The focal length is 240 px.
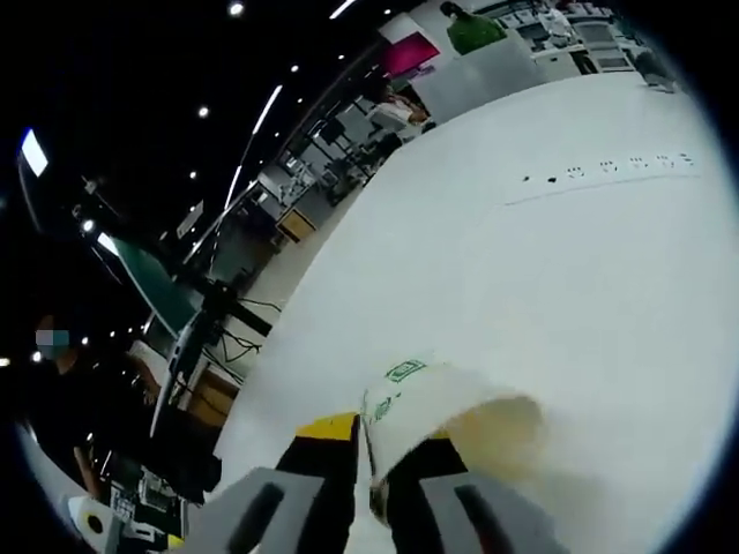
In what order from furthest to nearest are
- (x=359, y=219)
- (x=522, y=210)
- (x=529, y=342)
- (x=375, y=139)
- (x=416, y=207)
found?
(x=375, y=139) > (x=359, y=219) > (x=416, y=207) > (x=522, y=210) > (x=529, y=342)

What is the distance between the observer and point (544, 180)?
0.194 metres

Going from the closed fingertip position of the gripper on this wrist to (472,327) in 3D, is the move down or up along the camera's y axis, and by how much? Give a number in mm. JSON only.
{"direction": "up", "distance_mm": 33}

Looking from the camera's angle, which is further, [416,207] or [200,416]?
[200,416]

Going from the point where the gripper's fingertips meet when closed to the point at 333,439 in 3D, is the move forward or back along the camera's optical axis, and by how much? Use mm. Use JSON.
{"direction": "back", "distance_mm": 47}

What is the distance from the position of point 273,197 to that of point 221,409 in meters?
4.864

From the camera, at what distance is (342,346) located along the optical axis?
273 millimetres

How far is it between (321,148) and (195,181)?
275.9 cm

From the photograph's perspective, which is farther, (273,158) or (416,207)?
(273,158)

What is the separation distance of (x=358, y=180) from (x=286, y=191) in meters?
1.497

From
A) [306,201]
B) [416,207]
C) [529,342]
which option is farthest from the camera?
[306,201]

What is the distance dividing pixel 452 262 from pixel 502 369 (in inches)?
4.99

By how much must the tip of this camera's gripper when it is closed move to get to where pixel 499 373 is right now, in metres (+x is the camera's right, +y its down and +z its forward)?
(0.070, -0.007, 0.005)

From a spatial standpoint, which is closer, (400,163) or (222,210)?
(400,163)

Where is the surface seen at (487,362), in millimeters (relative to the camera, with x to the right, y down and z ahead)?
(77, 44, 143)

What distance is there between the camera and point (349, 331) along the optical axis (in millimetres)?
282

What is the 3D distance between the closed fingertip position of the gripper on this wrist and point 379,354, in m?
0.096

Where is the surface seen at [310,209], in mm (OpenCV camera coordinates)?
(-1133, -1643, 4232)

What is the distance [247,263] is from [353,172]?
3.103 m

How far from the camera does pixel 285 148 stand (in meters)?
4.530

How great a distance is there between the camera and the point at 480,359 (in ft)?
0.489

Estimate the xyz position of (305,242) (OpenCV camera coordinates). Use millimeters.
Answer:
(-1203, -1003, 4289)

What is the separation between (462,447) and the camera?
4.63 inches

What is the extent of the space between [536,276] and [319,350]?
10.23 inches

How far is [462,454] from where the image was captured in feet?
0.376

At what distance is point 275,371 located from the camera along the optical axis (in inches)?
14.19

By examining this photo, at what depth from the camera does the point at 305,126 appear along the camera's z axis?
4.270 meters
